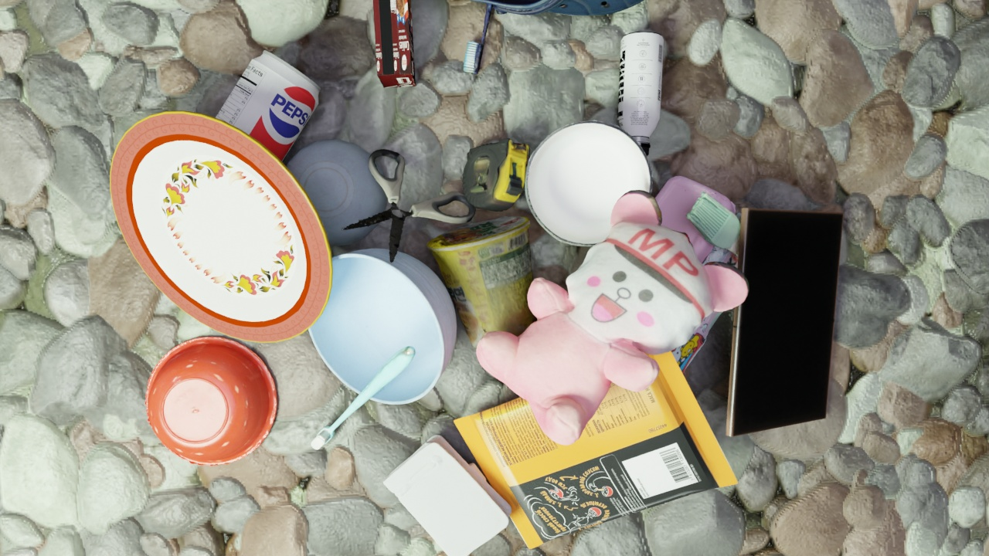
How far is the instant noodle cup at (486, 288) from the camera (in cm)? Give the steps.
Edges: (473, 223), (473, 344)
Physical size ≈ 11.5 cm
Apparent size = 344 - 223 = 121 px
Focal length ≈ 710 px
Depth = focal length × physical size / apparent size = 710 × 11.5 / 121 = 67.5 cm
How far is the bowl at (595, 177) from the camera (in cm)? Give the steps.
Edges: (629, 136), (540, 226)
Physical size ≈ 12.0 cm
Apparent size = √((629 - 540)² + (226 - 136)²) = 127 px
Depth = focal length × physical size / apparent size = 710 × 12.0 / 127 = 67.1 cm
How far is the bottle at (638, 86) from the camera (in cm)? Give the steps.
Edges: (653, 32), (647, 155)
Physical size ≈ 12.1 cm
Apparent size = √((653 - 647)² + (155 - 32)²) = 123 px
Depth = focal length × physical size / apparent size = 710 × 12.1 / 123 = 69.8 cm
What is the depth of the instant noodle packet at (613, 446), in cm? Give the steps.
Edges: (488, 482), (704, 414)
Physical size ≈ 21.5 cm
Apparent size = √((704 - 488)² + (482 - 414)²) = 226 px
Depth = focal length × physical size / apparent size = 710 × 21.5 / 226 = 67.5 cm
